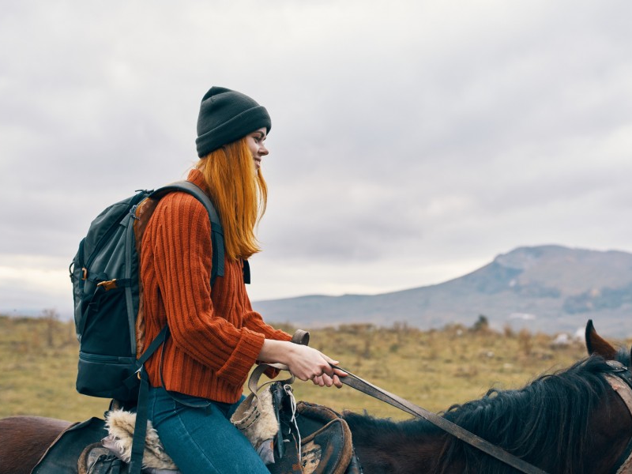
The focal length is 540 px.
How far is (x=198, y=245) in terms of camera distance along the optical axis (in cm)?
227

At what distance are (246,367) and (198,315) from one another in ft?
0.99

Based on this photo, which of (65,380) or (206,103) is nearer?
(206,103)

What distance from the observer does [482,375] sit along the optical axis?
44.8 feet

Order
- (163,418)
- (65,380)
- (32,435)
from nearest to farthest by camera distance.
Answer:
(163,418)
(32,435)
(65,380)

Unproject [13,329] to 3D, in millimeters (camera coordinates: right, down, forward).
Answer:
(-10200, 3100, 18510)

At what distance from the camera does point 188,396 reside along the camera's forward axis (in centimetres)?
233

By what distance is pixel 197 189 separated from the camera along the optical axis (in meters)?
2.41

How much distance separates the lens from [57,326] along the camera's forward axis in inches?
759

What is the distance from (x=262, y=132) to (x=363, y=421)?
1.56 meters

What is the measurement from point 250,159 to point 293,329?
18.0 meters

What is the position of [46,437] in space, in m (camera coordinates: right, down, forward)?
(-1.42, 1.06, 2.89)

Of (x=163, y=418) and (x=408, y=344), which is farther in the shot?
(x=408, y=344)

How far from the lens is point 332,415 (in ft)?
8.84

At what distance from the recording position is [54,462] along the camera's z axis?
258 centimetres

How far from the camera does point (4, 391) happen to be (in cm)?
1106

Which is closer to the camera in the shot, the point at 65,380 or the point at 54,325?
the point at 65,380

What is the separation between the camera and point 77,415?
32.5 feet

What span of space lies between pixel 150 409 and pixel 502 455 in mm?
1566

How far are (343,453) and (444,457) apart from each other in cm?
52

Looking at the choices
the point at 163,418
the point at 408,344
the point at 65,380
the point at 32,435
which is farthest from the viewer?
the point at 408,344

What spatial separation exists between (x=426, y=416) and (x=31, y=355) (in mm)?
14708

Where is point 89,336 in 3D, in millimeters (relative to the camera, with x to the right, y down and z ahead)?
(-955, 419, 2310)
